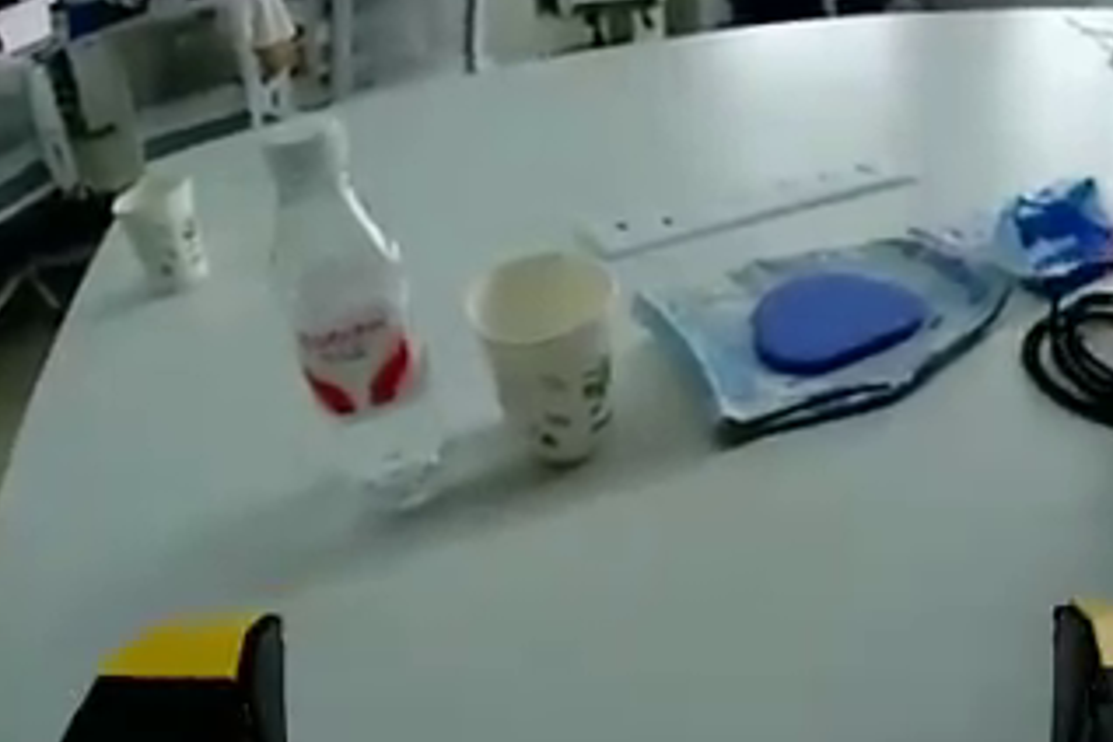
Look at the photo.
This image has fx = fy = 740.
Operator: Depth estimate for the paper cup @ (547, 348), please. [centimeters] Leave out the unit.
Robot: 30.1
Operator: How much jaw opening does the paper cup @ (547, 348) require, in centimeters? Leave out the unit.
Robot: 5.5
